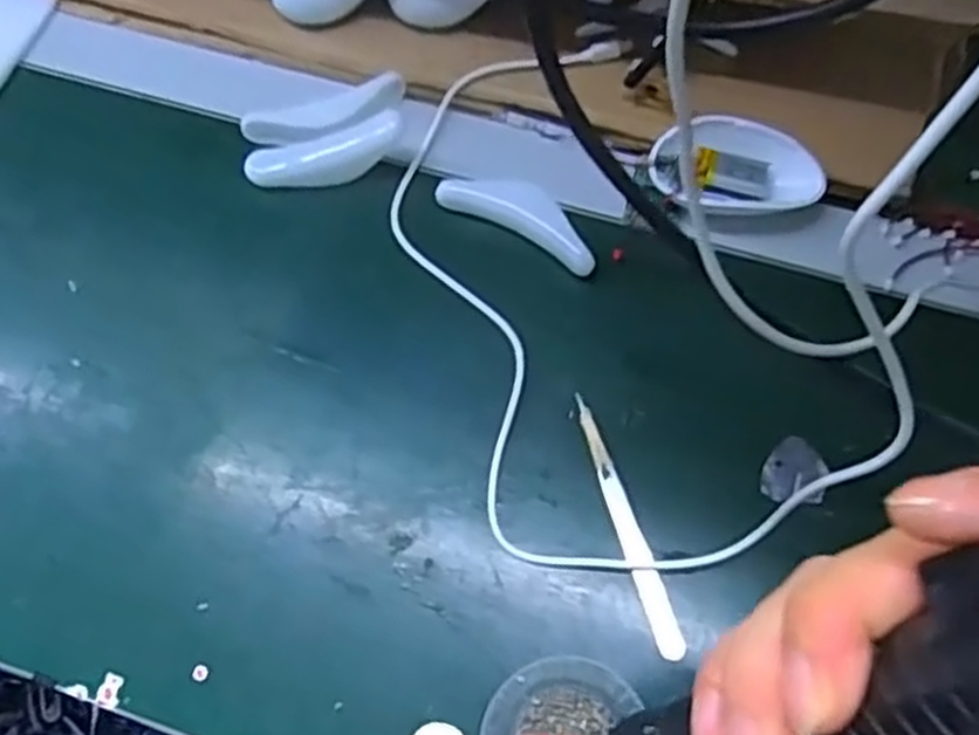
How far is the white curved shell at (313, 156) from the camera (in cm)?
48.3
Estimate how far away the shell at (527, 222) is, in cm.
47.0
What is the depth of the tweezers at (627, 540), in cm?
42.0
